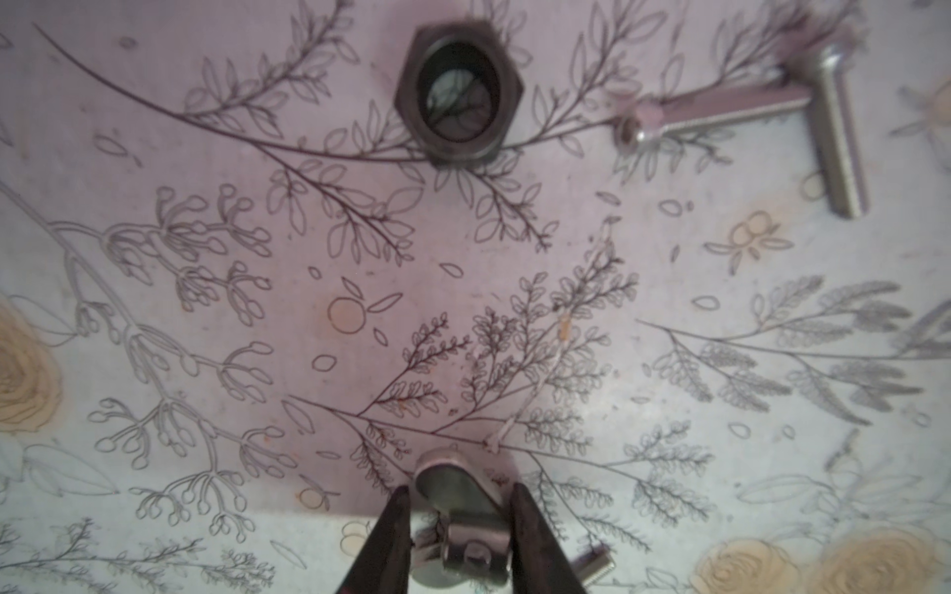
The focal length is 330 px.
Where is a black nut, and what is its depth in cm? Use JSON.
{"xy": [460, 87], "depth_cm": 6.7}
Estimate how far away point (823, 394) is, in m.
0.087
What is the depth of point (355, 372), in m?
0.087
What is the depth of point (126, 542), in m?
0.104
